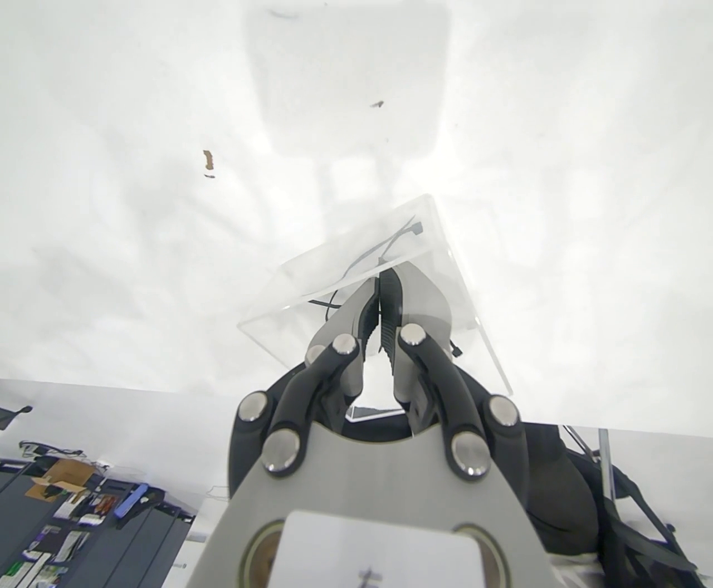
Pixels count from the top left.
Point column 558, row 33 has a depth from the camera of 3.0 in.
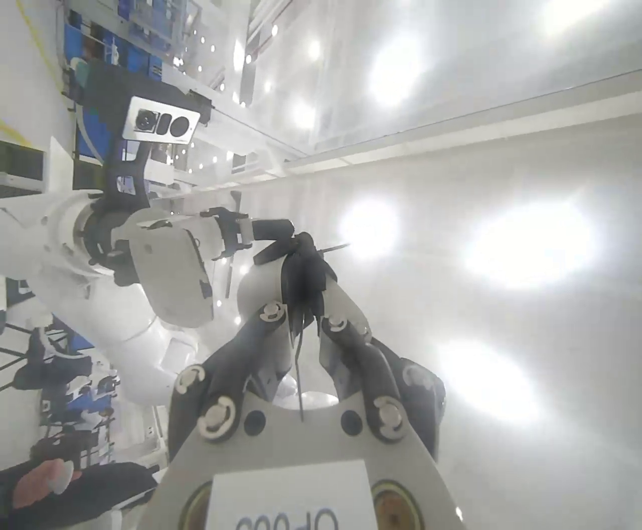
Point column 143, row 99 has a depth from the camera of 5.8 in.
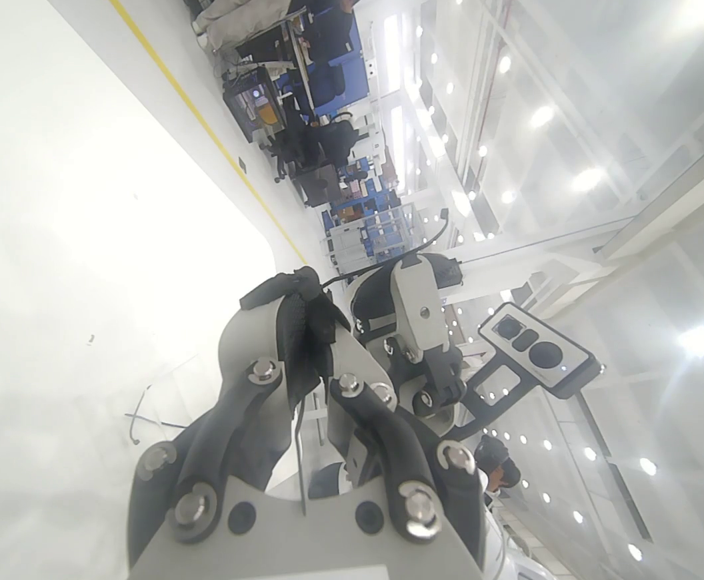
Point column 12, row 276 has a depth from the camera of 8.0 in.
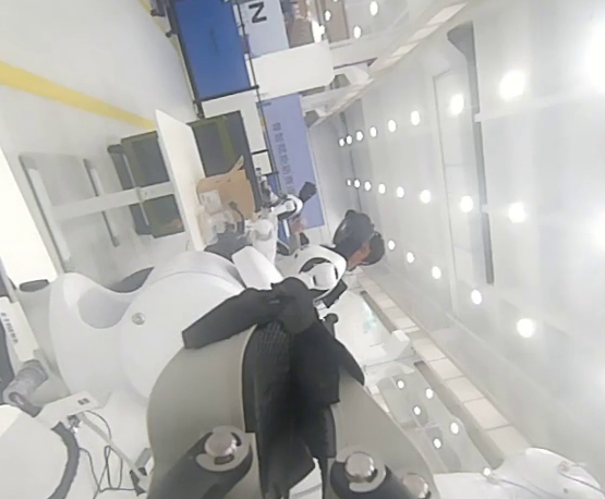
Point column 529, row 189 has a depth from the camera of 214.1 in.
